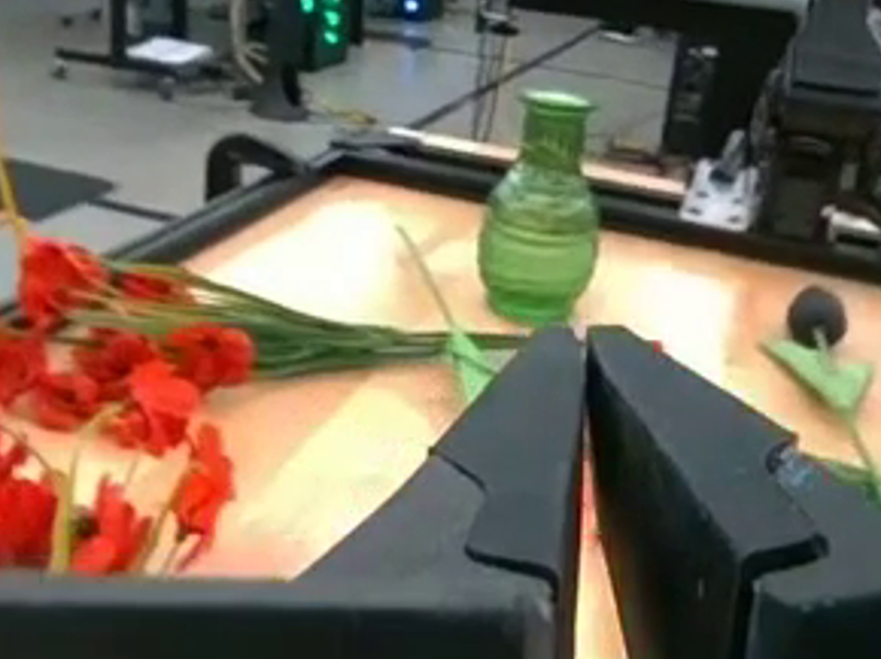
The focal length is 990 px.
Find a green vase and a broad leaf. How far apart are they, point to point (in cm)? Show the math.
Green vase: at (542, 211), depth ≈ 56.8 cm
Broad leaf: at (836, 378), depth ≈ 52.7 cm
Difference across the image ≈ 18.0 cm
Depth difference = 56.8 − 52.7 = 4.1 cm
Total distance = √(difference across the image² + depth difference²) = √(18.0² + 4.1²) = 18.5 cm
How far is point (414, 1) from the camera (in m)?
5.305
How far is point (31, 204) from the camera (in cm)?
283.3
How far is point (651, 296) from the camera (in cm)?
61.2
